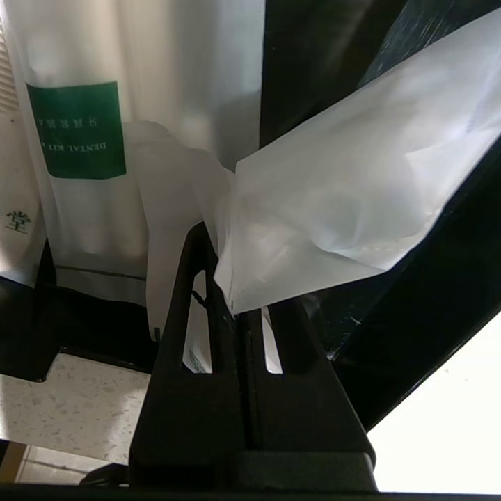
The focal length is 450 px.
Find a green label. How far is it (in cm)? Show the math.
Pixel: (76, 115)
Edges: (72, 86), (81, 178)
Size in pixels = sqrt((81 - 72)**2 + (178 - 86)**2) = 92 px
Actual size ~ 2.9 cm
Depth = focal length * actual size / size in pixels = 450 * 2.9 / 92 = 14.2 cm
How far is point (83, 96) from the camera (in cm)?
13.0
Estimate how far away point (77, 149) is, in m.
0.140
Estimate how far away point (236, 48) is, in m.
0.129
